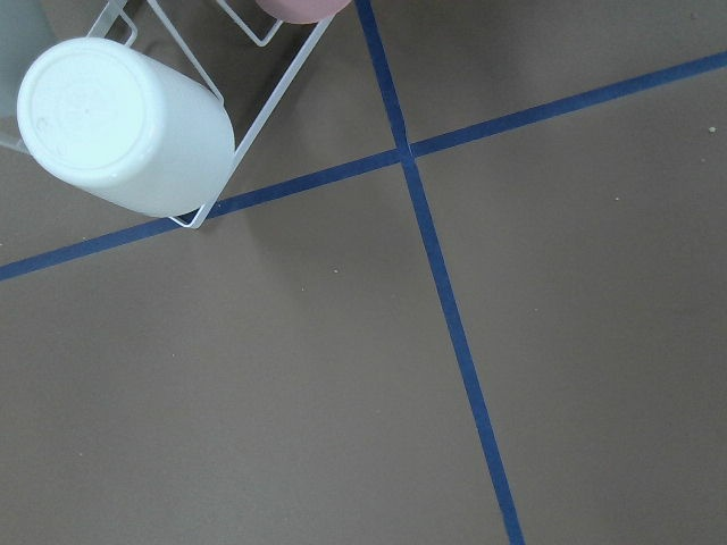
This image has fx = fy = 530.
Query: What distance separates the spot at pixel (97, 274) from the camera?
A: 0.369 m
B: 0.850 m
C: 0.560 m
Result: A
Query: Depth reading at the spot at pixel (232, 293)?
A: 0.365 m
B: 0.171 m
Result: A
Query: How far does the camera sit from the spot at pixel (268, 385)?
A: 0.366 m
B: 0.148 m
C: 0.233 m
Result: A
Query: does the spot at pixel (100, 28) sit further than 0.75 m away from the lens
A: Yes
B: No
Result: B
